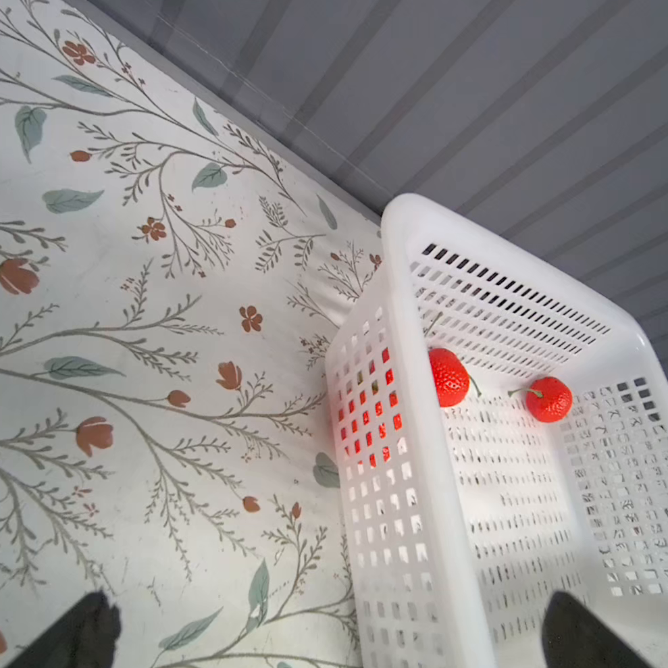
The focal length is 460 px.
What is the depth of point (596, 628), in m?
0.081
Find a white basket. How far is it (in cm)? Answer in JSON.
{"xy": [499, 507], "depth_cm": 35.2}
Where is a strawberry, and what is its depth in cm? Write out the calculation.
Position in the image: (450, 372)
Opposite edges: (444, 349), (457, 403)
Span in the image = √((457 - 444)² + (403 - 349)²) = 56 px
Physical span ≈ 3.7 cm
Depth = focal length × physical span / span in the image = 460 × 3.7 / 56 = 30.4 cm
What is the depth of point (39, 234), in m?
0.212
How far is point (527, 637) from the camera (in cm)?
32.4
